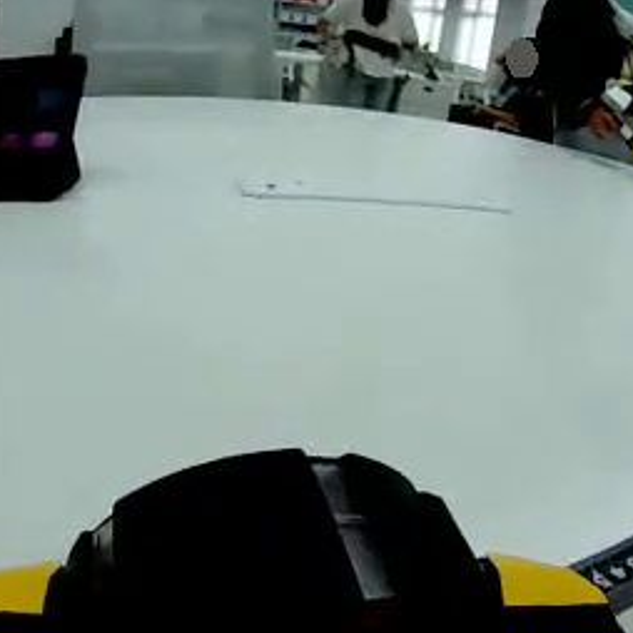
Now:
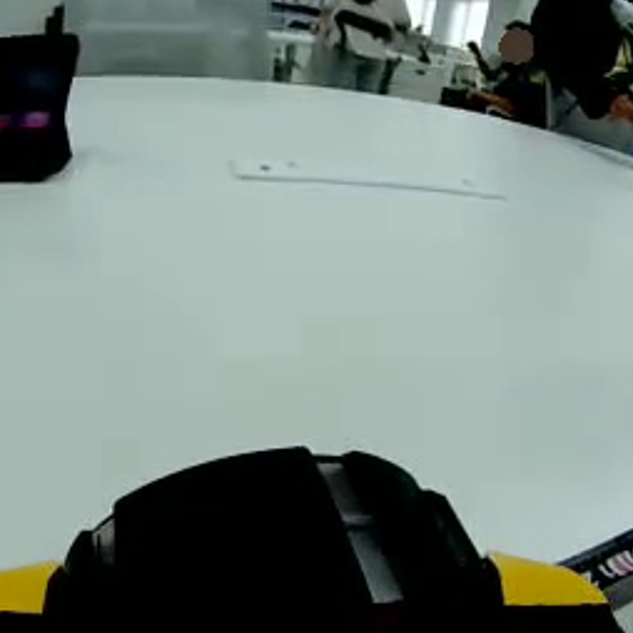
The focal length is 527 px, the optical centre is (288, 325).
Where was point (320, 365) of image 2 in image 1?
[326, 378]
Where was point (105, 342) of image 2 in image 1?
[113, 357]
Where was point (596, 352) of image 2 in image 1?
[603, 362]
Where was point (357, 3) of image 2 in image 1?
[366, 23]
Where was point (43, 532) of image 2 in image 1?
[50, 535]
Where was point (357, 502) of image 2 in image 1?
[351, 502]
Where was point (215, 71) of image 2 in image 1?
[223, 90]
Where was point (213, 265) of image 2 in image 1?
[220, 282]
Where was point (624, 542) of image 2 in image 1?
[630, 548]
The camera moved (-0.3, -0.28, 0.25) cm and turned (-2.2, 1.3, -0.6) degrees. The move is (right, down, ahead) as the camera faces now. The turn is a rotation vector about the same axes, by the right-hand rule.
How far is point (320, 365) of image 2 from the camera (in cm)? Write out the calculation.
In image 1: (326, 378)
Lens distortion: small
Without the rotation = (326, 378) rotated by (2.2, -1.3, 0.6) degrees = (313, 358)
Shift in x = 313 − 320 = -7 px, too small to triangulate
Depth ≈ 25.8 cm
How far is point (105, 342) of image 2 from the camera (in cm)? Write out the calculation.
In image 1: (113, 357)
Lens distortion: too large to triangulate
Depth ≈ 24.6 cm
